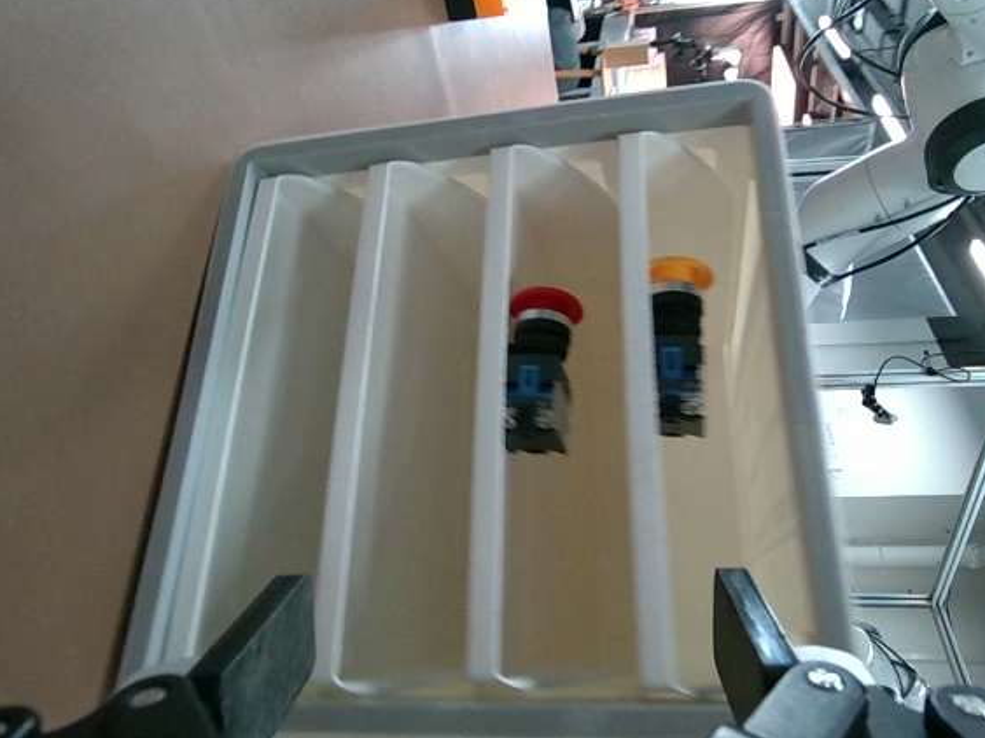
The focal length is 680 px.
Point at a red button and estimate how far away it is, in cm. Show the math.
Position in the image: (541, 369)
Edges: (539, 454), (547, 286)
Apparent size = sqrt((547 - 539)**2 + (454 - 286)**2) = 168 px
True size ~ 8.2 cm
Distance = focal length * true size / apparent size = 680 * 8.2 / 168 = 33.2 cm
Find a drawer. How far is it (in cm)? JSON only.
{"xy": [310, 429], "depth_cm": 35.8}
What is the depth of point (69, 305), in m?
0.27
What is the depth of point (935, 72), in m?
0.66
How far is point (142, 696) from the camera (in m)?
0.10
